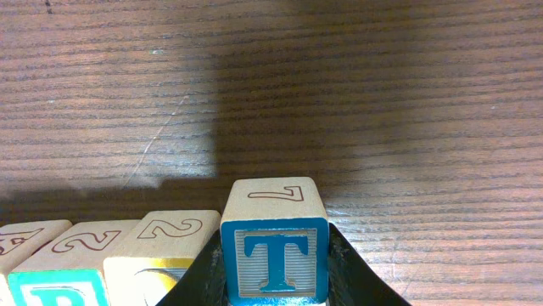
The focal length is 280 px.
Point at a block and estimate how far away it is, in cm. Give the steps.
Location: (274, 222)
Edge pixels: (221, 242), (328, 240)
Apparent size = √((328 - 221)² + (242 - 240)²) = 107 px
Real size ≈ 3.0 cm
Distance from the camera = focal length × real size / apparent size = 280 × 3.0 / 107 = 7.9 cm
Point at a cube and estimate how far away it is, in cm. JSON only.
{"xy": [57, 279], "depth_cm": 8.3}
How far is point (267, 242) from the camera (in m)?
0.077
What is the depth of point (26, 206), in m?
0.111
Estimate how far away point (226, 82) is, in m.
0.096
